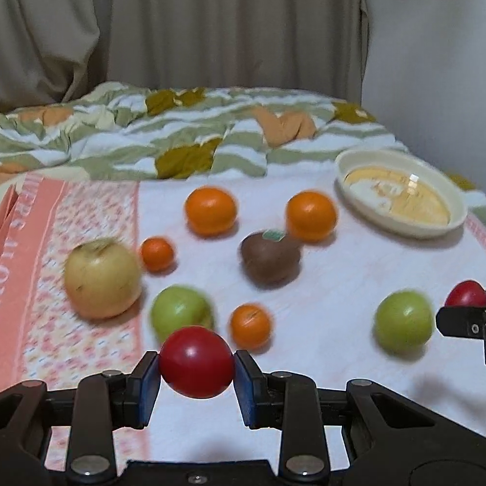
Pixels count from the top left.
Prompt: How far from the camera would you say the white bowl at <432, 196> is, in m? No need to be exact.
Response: 0.46

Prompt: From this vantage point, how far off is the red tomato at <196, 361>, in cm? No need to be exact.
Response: 14

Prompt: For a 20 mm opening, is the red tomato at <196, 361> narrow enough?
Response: nope

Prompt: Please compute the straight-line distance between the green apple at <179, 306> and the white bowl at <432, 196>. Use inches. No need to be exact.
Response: 17

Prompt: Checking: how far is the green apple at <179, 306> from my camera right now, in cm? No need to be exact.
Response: 28

